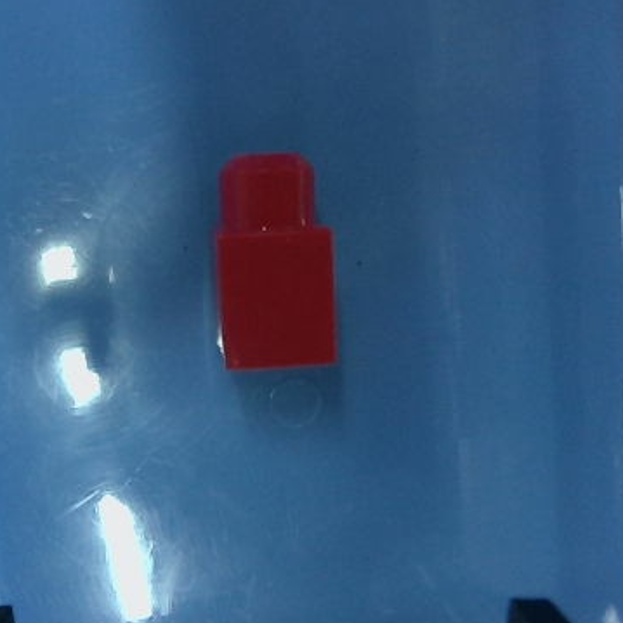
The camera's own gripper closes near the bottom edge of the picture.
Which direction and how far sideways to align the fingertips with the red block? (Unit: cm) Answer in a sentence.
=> Seen from the wrist camera, the red block is offset from the fingertips by 0.9 cm right.
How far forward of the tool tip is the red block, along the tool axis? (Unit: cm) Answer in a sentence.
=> Counting only the direction the gripper points, the red block is ahead of the jaw tips by 6.1 cm.
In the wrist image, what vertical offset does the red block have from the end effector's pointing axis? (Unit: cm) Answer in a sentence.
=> The gripper's vertical error to the red block, expressed in its own frame, is 6.4 cm up.
